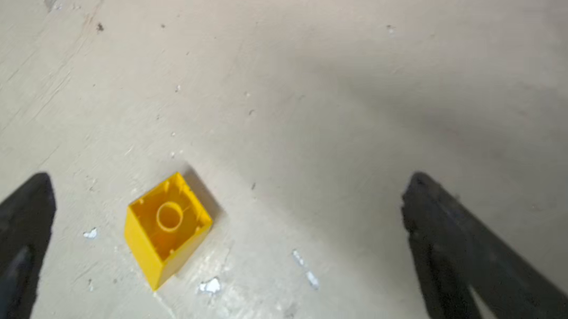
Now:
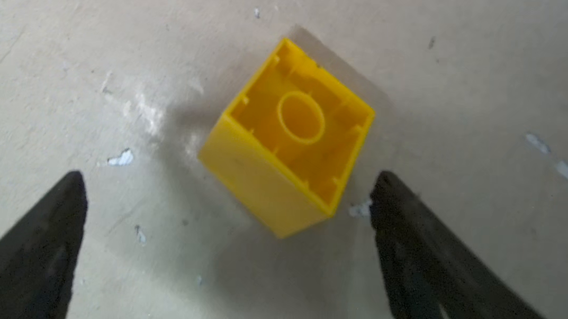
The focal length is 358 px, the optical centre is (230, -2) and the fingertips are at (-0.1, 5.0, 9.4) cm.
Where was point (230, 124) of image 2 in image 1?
[129, 213]
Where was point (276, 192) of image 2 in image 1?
[146, 258]
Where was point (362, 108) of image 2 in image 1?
[204, 217]
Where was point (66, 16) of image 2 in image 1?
[81, 141]
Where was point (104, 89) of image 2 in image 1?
[90, 188]
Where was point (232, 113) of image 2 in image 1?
[132, 206]
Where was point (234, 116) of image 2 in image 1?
[132, 208]
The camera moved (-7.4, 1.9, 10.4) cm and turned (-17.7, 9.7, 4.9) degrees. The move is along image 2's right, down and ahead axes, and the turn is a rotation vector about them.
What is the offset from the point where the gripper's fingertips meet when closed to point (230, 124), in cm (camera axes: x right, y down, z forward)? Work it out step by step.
Match in image 1: (129, 213)
Lens distortion: small
Corrected for the turn = (129, 213) rotated by (17.7, -9.7, -4.9) degrees = (91, 99)
Parallax in x = 91 - 230 = -139 px
Pixels from centre = 91 - 230 = -139 px
Depth = (focal length * move right - pixels from centre * move ahead) / parallax = (358 * (-7.4) - (-139) * 10.4) / (-139) = (-2649.2 - (-1445.6)) / (-139) = -1203.6 / (-139) = 8.7 cm
Right of the camera ~ 0.0 cm
Down from the camera ~ 2.8 cm
Offset = (right, down, depth) - fingertips = (0.0, 2.8, 8.7) - (-0.1, 5.0, 9.4) = (0.1, -2.2, -0.7) cm
If I closed now, would that point be between the fingertips? no
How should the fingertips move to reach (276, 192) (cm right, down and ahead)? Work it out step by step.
Match in image 1: (146, 258)
Lens distortion: small
Corrected for the turn = (146, 258) rotated by (17.7, -9.7, -4.9) degrees = (113, 131)
Parallax in x = 113 - 276 = -163 px
Pixels from centre = 113 - 230 = -117 px
Depth = (focal length * move right - pixels from centre * move ahead) / parallax = (358 * (-7.4) - (-117) * 10.4) / (-163) = (-2649.2 - (-1216.8)) / (-163) = -1432.4 / (-163) = 8.8 cm
Right of the camera ~ 1.1 cm
Down from the camera ~ 4.5 cm
Offset = (right, down, depth) - fingertips = (1.1, 4.5, 8.8) - (-0.1, 5.0, 9.4) = (1.2, -0.5, -0.6) cm
If I closed now, would that point be between the fingertips? yes
